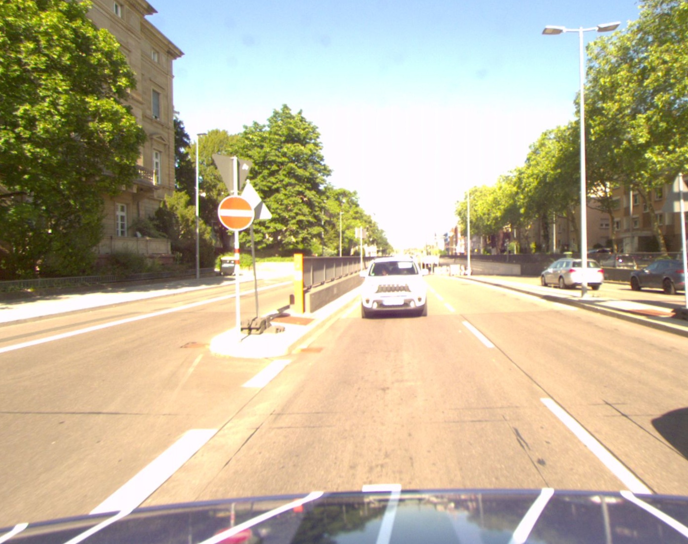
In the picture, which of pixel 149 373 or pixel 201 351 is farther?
pixel 201 351

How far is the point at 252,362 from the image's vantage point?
295 inches

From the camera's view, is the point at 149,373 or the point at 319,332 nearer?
the point at 149,373

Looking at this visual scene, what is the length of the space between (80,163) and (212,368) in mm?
12075

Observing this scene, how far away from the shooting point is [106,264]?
2160 centimetres

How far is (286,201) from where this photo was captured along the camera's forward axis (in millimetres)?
37703

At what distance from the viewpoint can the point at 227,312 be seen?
14.1 metres

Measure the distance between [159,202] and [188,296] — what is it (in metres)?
15.5

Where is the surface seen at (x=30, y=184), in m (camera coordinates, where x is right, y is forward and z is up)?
(-9.09, 14.42, 2.58)

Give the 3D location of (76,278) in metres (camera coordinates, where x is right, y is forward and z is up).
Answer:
(-10.34, 19.07, -0.26)

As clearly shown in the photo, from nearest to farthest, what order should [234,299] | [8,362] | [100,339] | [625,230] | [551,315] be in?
[8,362] → [100,339] → [551,315] → [234,299] → [625,230]

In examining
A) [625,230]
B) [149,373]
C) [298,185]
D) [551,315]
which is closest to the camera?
[149,373]

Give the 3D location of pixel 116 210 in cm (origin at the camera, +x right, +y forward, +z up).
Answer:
(-1208, 2598, 336)

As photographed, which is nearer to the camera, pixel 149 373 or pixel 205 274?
pixel 149 373

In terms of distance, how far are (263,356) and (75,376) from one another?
2642 mm

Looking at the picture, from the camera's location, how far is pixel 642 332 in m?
8.13

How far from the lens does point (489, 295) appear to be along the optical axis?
56.6 feet

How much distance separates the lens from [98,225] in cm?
1903

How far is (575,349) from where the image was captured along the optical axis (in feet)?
23.4

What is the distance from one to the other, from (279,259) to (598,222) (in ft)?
165

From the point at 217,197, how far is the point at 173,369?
4500 centimetres

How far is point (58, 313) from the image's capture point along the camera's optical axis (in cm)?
1340

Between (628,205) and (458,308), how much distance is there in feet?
163
